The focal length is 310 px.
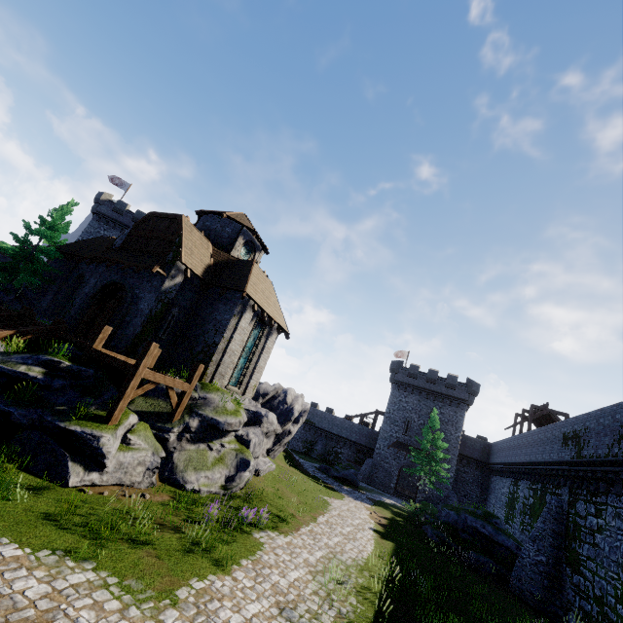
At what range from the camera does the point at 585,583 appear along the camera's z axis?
571 inches

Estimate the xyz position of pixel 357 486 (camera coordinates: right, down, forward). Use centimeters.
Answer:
(473, 1788, 3188)

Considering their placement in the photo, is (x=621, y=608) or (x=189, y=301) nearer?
(x=621, y=608)

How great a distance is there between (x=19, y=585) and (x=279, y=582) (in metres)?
6.31

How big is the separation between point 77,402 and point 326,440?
139ft

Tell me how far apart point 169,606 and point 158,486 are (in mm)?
6737

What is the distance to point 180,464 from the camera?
13.4m

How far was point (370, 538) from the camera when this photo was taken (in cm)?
1706

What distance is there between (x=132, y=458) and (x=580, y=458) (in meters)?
21.5

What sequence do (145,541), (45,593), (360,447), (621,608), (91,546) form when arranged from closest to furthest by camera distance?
(45,593) < (91,546) < (145,541) < (621,608) < (360,447)

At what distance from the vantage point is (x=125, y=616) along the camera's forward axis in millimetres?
5816

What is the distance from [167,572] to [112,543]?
162cm

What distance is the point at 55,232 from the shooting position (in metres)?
24.0

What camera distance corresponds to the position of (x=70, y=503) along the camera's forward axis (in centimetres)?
882

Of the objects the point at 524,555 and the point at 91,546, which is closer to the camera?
the point at 91,546

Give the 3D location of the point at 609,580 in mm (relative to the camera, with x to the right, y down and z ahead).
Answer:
(12332, 11125, 12875)

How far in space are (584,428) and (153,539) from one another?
20.7 m

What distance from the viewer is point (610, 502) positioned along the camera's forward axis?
550 inches

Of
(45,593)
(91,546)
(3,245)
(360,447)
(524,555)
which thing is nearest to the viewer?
(45,593)

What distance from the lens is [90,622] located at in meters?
5.41

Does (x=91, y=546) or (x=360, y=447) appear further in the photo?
(x=360, y=447)

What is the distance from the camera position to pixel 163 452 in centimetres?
1316

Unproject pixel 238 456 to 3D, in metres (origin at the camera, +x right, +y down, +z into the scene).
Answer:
(-3.68, 7.24, 15.61)
